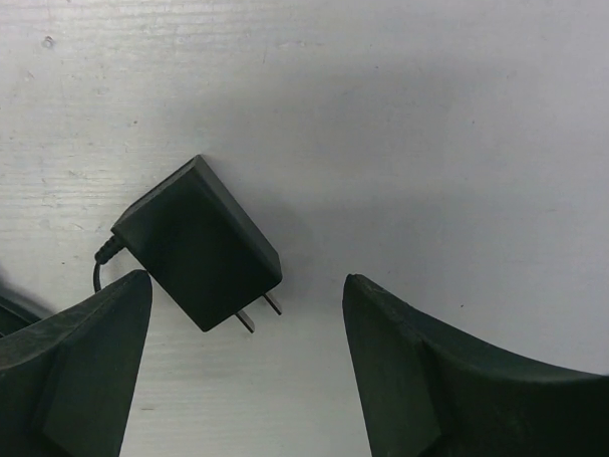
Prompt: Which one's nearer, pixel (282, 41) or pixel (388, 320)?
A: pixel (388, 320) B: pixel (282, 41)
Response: A: pixel (388, 320)

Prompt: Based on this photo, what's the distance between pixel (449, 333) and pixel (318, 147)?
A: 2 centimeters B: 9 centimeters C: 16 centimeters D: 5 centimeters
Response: B: 9 centimeters

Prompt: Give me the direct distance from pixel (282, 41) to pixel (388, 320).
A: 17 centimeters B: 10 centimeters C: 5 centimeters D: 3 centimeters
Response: B: 10 centimeters

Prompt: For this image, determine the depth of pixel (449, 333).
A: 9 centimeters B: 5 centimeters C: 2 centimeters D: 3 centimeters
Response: A: 9 centimeters

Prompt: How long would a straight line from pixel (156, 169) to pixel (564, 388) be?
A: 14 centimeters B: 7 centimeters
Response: A: 14 centimeters

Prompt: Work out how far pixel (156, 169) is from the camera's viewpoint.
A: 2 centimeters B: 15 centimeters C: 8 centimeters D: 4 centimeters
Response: B: 15 centimeters

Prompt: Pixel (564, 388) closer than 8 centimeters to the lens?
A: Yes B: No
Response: A: Yes

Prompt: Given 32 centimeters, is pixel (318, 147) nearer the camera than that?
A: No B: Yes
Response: B: Yes

